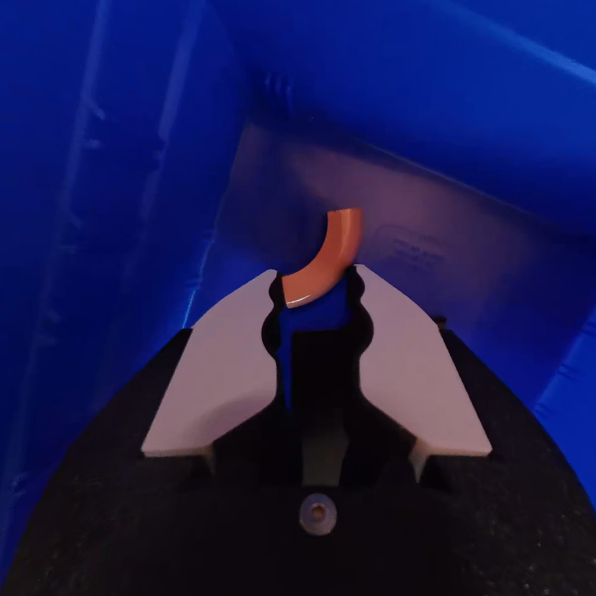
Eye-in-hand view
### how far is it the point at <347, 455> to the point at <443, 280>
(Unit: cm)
about 9.9 cm

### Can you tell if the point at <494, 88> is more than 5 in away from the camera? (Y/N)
N

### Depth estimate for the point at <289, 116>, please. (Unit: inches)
about 5.0 in

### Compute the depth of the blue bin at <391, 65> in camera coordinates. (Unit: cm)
about 7.9 cm

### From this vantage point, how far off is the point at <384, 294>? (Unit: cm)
about 10.7 cm

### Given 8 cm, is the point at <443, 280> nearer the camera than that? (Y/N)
N

